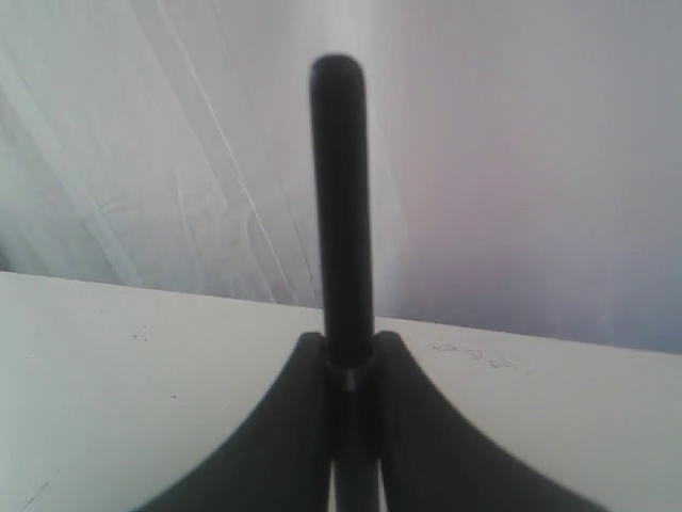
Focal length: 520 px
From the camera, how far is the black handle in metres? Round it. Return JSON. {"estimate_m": 0.09}
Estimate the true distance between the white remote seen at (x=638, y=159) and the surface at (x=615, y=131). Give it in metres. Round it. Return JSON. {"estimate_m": null}
